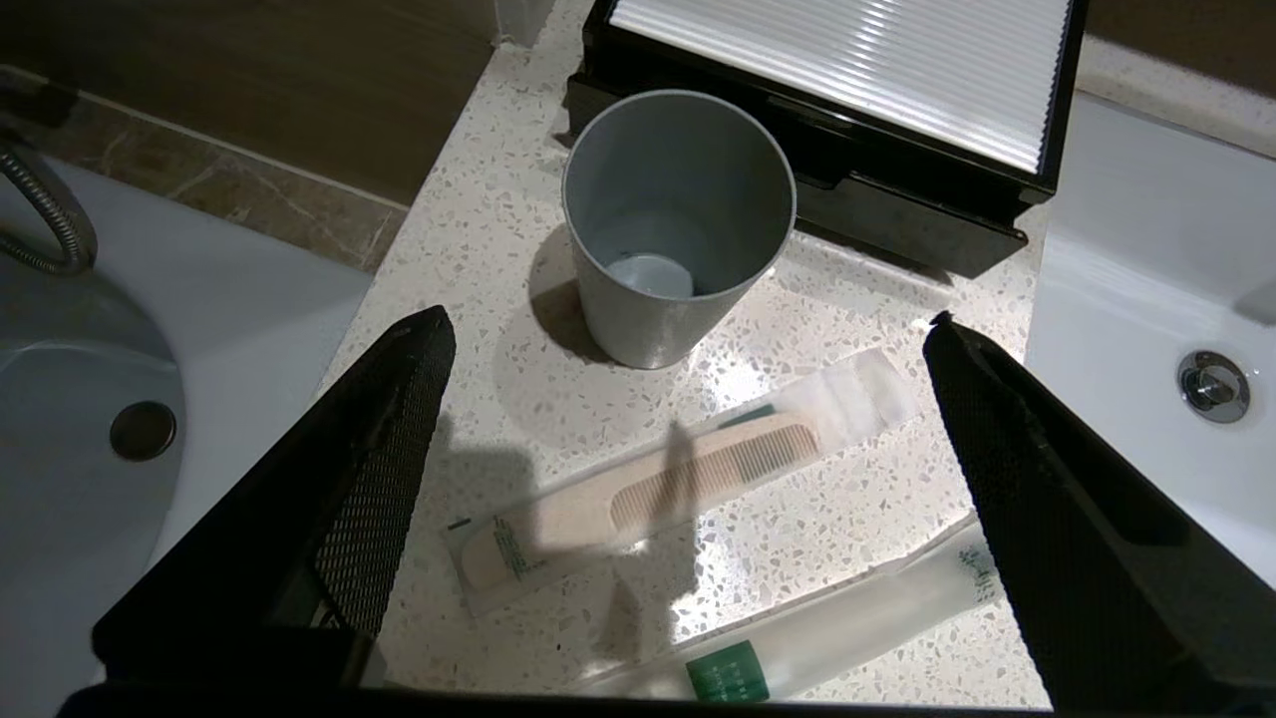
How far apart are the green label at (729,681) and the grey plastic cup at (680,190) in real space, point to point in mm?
199
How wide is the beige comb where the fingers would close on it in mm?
32
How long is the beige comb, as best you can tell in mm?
168
